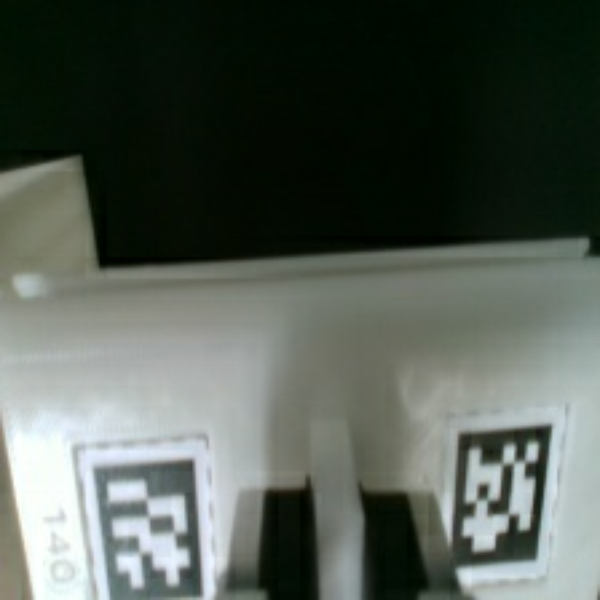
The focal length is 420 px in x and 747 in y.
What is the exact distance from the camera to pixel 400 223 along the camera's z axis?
0.14 metres

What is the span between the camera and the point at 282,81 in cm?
13.1

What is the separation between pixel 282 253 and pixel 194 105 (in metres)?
0.04

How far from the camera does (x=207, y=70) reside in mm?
130

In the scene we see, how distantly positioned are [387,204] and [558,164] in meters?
0.06

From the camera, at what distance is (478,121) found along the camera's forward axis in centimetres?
13.7

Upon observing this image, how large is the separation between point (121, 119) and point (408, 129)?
3.53 inches

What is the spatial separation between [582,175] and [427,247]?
5.3 cm

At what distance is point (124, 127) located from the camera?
13.1cm

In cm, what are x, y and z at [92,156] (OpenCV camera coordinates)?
(-6.6, -2.4, 13.2)

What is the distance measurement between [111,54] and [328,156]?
6.8 cm

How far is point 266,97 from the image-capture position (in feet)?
0.43

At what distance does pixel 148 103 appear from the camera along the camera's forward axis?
130mm

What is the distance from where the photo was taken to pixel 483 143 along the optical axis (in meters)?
0.14

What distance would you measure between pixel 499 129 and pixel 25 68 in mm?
147

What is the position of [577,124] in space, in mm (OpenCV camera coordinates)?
(90, -32, 140)

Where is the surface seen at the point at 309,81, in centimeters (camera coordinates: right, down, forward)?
(0.2, -3.7, 13.2)

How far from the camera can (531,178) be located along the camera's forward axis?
0.14m
